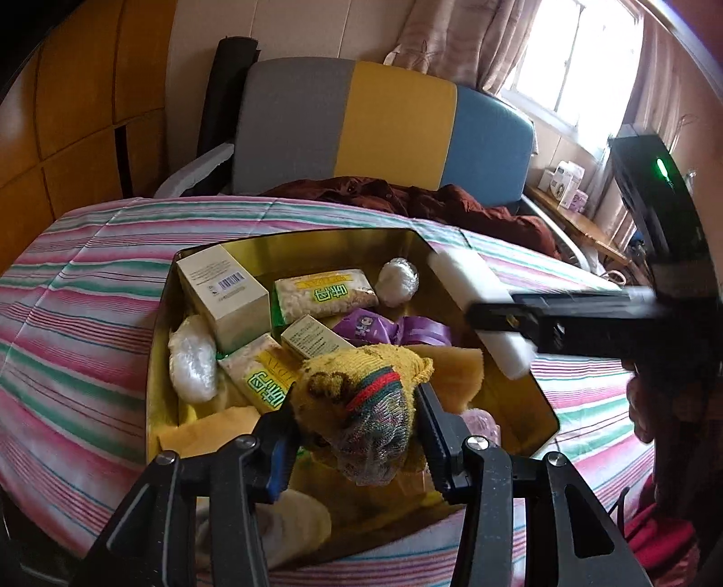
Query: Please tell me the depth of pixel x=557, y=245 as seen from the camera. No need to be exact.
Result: About 0.76 meters.
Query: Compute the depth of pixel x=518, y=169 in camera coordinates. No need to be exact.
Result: About 0.86 meters.
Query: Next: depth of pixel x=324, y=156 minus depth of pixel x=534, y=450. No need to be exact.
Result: About 0.67 meters.
